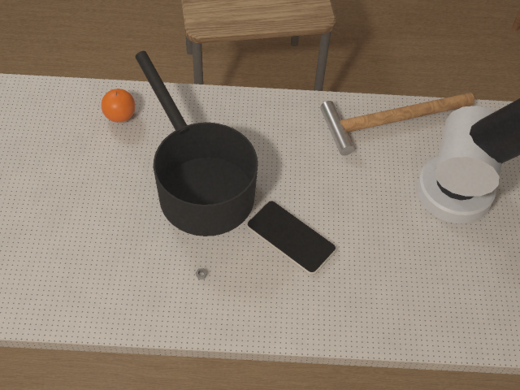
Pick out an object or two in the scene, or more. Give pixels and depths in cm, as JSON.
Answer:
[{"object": "pot", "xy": [201, 169], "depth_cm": 135.8}, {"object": "phone", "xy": [291, 237], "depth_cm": 128.1}]

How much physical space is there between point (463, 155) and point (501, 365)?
0.325 meters

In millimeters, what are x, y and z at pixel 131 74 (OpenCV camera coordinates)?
(-452, -424, 2708)

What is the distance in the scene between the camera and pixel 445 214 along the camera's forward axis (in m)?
1.298

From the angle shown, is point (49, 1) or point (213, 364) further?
point (49, 1)

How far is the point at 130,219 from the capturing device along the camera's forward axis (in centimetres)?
130.0

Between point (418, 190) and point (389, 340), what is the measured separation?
0.284 meters

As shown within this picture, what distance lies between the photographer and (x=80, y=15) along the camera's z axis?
2.864 metres

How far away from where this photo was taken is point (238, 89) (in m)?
1.472

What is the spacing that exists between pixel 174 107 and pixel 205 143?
0.277ft

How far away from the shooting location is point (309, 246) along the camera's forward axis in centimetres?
127.2

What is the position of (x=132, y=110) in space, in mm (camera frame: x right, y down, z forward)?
(-230, -152, 1395)

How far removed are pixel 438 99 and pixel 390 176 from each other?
194 millimetres

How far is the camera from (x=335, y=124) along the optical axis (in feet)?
4.584

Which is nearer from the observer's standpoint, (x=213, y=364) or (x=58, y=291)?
(x=58, y=291)

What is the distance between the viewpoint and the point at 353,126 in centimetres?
140.4

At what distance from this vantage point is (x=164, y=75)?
8.886 ft

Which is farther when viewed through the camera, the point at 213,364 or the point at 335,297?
the point at 213,364
